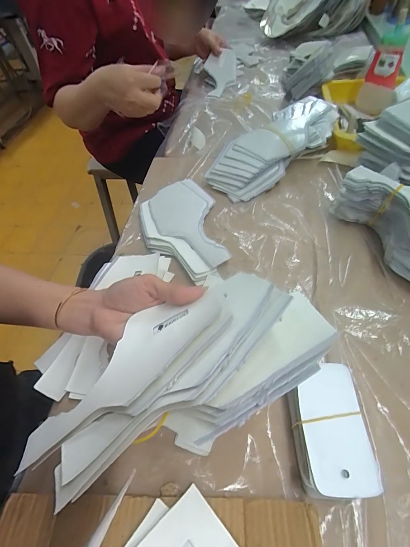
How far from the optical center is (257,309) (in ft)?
0.66

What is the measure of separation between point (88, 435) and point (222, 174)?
0.43 meters

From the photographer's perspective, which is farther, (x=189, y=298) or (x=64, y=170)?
(x=64, y=170)

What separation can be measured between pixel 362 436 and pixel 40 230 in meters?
1.68

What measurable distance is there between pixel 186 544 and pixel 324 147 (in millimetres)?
599

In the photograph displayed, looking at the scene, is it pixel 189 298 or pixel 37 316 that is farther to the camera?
pixel 37 316

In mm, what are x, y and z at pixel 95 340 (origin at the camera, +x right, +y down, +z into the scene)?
(-133, 82, 338)

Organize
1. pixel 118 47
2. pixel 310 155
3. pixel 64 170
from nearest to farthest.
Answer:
pixel 310 155 → pixel 118 47 → pixel 64 170

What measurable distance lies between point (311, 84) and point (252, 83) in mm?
158

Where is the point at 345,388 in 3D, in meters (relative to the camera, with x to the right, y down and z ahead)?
(0.134, 0.111, 0.266)

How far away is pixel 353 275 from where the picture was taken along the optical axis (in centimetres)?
36.4

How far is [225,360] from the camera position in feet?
0.59

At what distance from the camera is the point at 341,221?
42.8 centimetres

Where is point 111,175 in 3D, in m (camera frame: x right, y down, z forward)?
(-0.324, -0.340, 0.959)

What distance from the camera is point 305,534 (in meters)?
0.22

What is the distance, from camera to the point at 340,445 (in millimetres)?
241

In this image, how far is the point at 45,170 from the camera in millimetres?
1736

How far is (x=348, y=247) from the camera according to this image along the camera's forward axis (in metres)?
0.40

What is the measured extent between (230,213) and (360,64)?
0.51 meters

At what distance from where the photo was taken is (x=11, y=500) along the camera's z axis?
25.8cm

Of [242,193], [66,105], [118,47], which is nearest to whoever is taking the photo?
[242,193]

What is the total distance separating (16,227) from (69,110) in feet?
3.73
